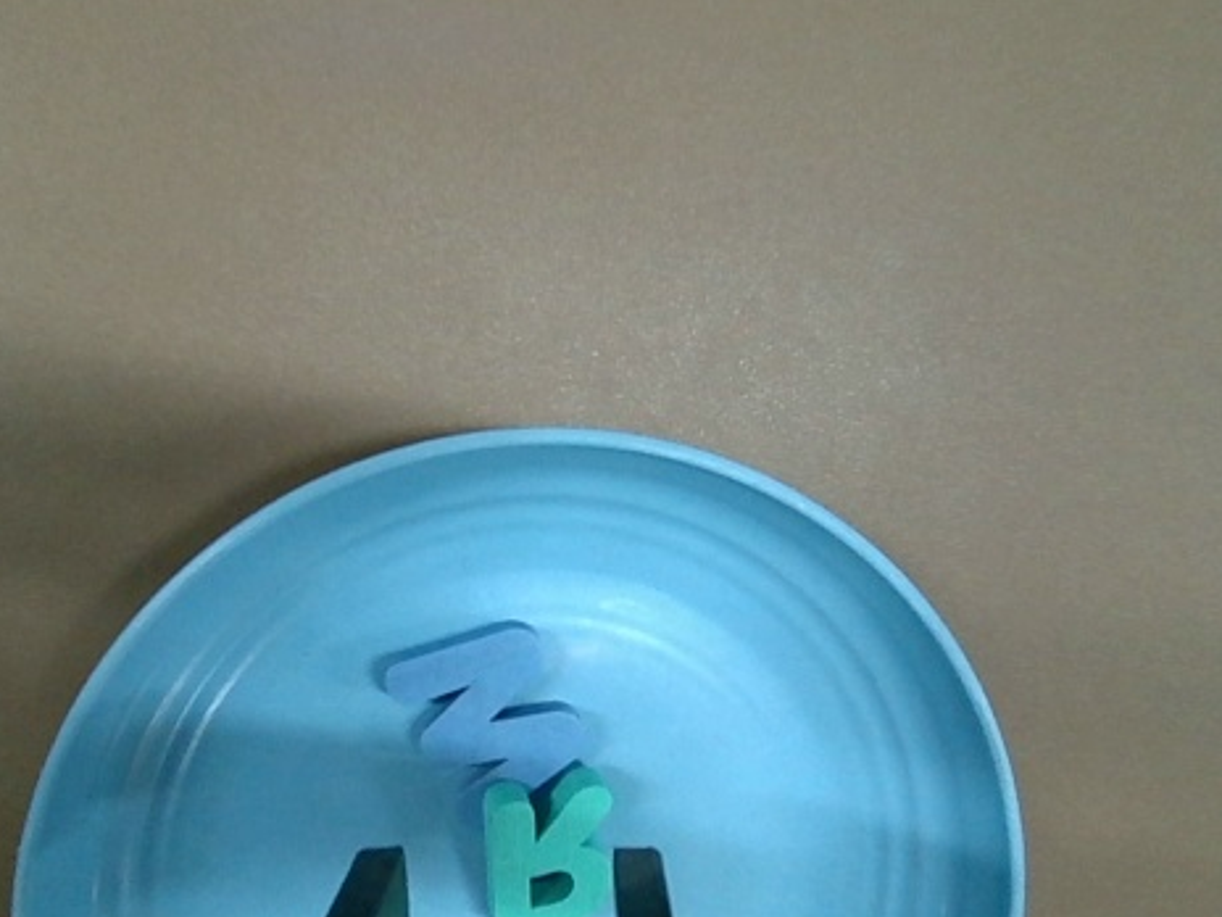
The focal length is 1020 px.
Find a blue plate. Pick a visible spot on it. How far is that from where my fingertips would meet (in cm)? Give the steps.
Where the fingertips would meet: at (510, 899), depth ≈ 16.4 cm
Blue plate: at (796, 736), depth ≈ 21.8 cm
Ahead = object depth - fingertip depth = 21.8 - 16.4 = 5.4 cm
Right of the fingertips ≈ 5.8 cm
Down from the fingertips ≈ -1.5 cm
Total distance = sqrt(ahead^2 + right^2 + down^2) = sqrt(5.4^2 + 5.8^2 + (-1.5)^2) = 8.1 cm
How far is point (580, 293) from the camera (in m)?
0.209
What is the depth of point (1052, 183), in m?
0.219
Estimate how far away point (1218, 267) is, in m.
0.226
